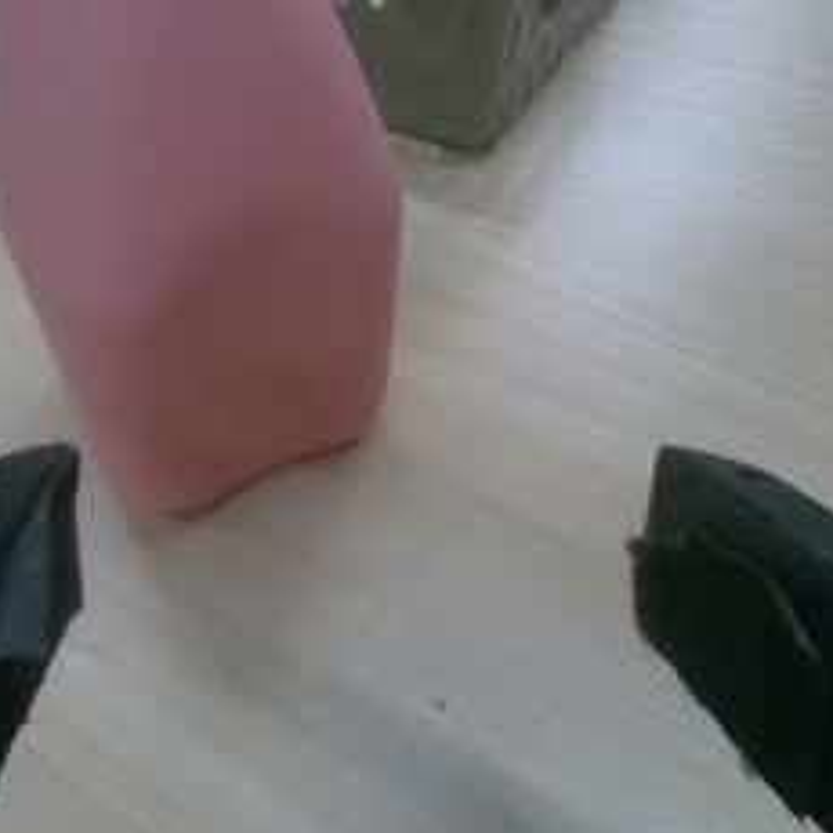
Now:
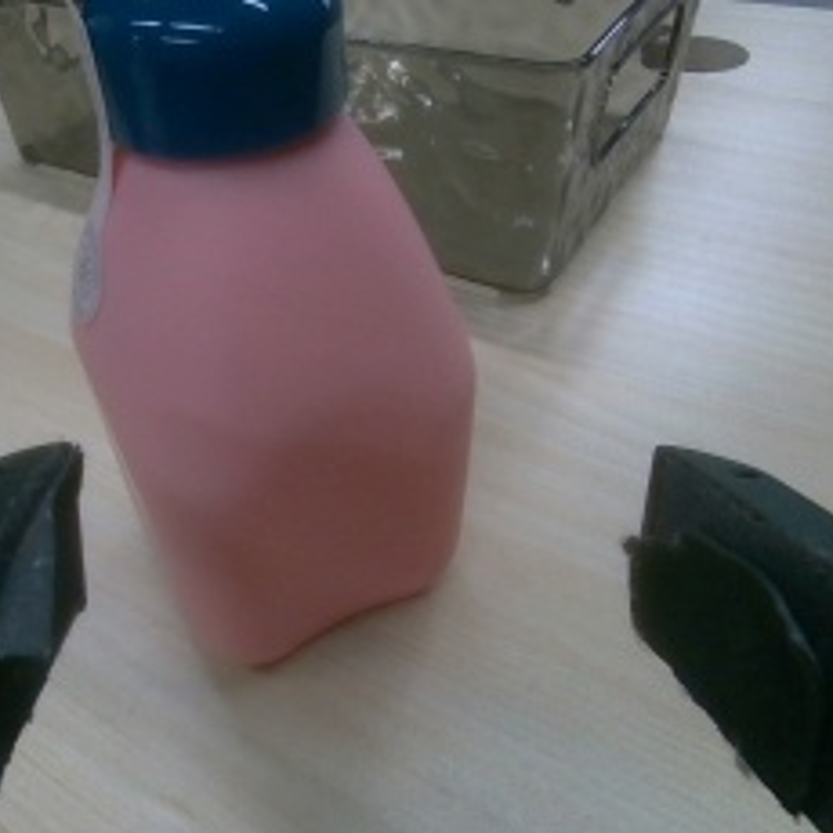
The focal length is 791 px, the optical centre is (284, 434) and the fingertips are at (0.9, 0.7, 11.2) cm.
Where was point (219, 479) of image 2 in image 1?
[123, 294]
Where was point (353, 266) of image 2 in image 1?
[264, 61]
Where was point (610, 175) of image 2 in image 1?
[563, 29]
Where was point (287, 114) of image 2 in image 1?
out of view
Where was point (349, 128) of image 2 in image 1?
out of view
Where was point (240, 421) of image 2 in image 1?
[144, 230]
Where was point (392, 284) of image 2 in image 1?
[310, 88]
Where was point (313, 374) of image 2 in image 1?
[222, 182]
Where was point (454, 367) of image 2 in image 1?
[378, 190]
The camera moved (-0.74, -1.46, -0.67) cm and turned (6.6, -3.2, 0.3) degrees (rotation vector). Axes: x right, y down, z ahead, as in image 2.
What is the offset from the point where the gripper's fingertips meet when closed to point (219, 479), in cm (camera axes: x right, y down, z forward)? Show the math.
In image 1: (123, 294)
Lens distortion: small
Without the rotation = (123, 294) rotated by (-6.6, 3.2, -0.3) degrees = (170, 388)
Parallax in y = 388 - 479 = -91 px
Pixels from centre = 388 - 434 = -46 px
Depth = (focal length * move down - pixels from centre * move ahead) / parallax = (791 * (-1.46) - (-46) * (-0.67)) / (-91) = (-1154.86 - 30.82) / (-91) = -1185.68 / (-91) = 13.0 cm
Right of the camera = (x - centre x) * depth / focal length = (219 - 284) * 13.0 / 791 = -1.1 cm
Down from the camera = (y - centre y) * depth / focal length = (479 - 434) * 13.0 / 791 = 0.7 cm
From the fingertips = (right, down, depth) - fingertips = (-1.1, 0.7, 13.0) - (0.9, 0.7, 11.2) = (-2.0, 0.0, 1.8) cm
Between the fingers? no
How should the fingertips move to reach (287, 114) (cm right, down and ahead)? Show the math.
In image 1: out of view, so can't triangulate
Estimated depth ≈ 10.9 cm
Right of the camera = (x - centre x) * depth / focal length = (287 - 284) * 10.9 / 791 = 0.0 cm
Down from the camera = (y - centre y) * depth / focal length = (114 - 434) * 10.9 / 791 = -4.4 cm
From the fingertips = (right, down, depth) - fingertips = (0.0, -4.4, 10.9) - (0.9, 0.7, 11.2) = (-0.9, -5.1, -0.3) cm
Between the fingers? no
